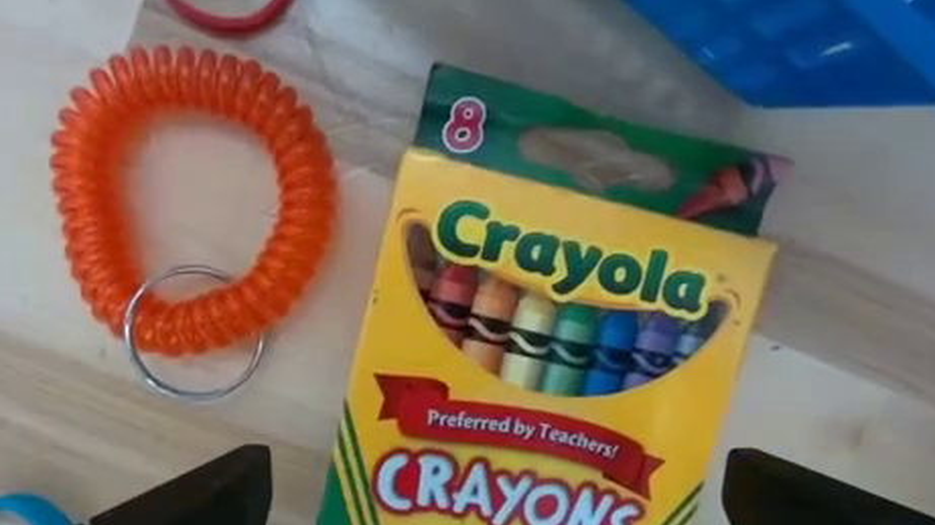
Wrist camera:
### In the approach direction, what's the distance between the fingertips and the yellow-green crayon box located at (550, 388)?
About 17 mm along the axis.

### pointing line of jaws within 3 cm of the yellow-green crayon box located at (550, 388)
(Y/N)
Y

